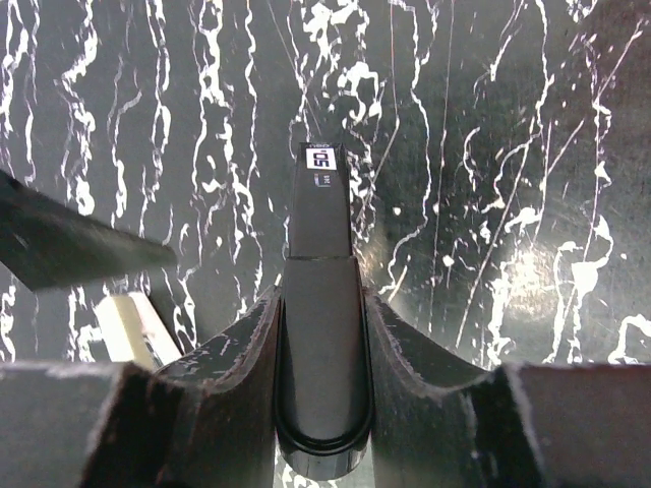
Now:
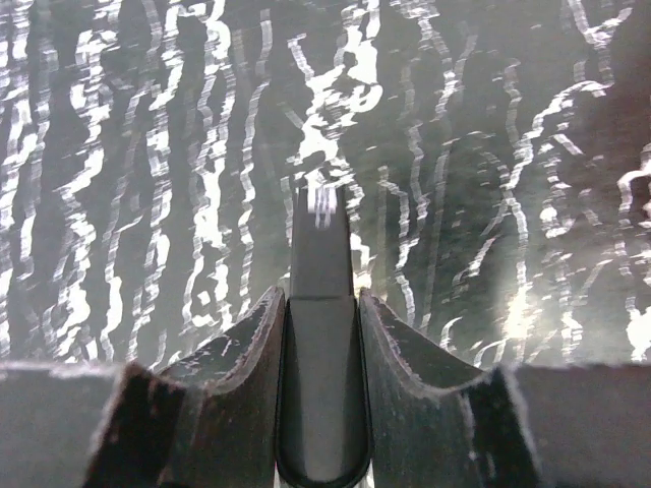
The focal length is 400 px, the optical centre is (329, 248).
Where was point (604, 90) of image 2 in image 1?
out of view
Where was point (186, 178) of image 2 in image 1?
[184, 43]
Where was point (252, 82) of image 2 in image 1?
out of view
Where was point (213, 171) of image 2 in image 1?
[211, 29]
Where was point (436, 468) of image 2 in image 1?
on the gripper
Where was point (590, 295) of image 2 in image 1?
[621, 75]
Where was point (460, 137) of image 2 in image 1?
out of view
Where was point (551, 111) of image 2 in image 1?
out of view
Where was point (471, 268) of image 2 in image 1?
[488, 74]
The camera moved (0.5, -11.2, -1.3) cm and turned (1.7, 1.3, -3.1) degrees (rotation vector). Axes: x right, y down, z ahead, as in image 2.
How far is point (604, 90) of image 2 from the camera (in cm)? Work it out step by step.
In image 1: out of view, so can't triangulate
Depth ≈ 24.1 cm
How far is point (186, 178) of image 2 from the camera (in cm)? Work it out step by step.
In image 1: (184, 43)
Lens distortion: small
With the camera's turn undone = (184, 43) rotated by (-1.7, -1.3, 3.1) degrees = (187, 48)
Disparity in y = 48 - 178 = -130 px
Pixels from centre = 48 - 248 = -200 px
Depth = (focal length · move down - pixels from centre · move ahead) / disparity = (400 · (-11.2) - (-200) · (-1.3)) / (-130) = (-4480 - 260) / (-130) = -4740 / (-130) = 36.5 cm
